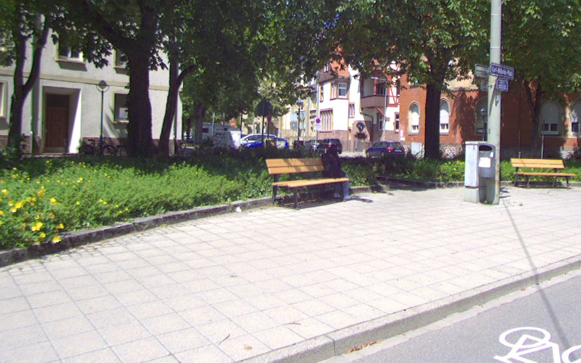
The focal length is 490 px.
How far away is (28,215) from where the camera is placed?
205 inches

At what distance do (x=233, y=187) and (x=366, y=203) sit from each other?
8.73 feet

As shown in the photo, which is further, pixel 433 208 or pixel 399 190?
pixel 399 190

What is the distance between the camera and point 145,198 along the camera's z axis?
6987mm

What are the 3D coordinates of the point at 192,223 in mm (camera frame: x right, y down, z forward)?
(-1377, 558, 7018)

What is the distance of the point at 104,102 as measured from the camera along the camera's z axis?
2723 cm

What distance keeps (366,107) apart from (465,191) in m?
47.4

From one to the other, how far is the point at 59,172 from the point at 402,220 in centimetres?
546

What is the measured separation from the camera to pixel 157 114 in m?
29.2

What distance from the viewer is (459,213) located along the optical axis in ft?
29.8

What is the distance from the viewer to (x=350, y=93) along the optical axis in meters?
59.8

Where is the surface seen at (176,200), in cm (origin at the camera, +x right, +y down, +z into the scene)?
(-167, 26, 732)

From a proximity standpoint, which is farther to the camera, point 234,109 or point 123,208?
point 234,109

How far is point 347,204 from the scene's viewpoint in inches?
368

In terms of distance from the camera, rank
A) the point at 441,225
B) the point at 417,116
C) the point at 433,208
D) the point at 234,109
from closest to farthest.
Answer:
the point at 441,225 < the point at 433,208 < the point at 417,116 < the point at 234,109

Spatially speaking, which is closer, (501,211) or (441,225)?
(441,225)

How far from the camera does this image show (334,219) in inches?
307

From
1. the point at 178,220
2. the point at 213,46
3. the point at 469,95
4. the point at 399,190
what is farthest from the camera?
the point at 469,95

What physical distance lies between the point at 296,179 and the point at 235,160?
2.39m

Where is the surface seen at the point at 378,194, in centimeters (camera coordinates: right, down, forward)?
(199, 27, 1101)

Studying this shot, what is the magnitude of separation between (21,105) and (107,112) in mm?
6393

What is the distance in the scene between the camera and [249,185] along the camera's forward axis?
30.1 feet

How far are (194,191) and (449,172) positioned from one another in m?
8.92
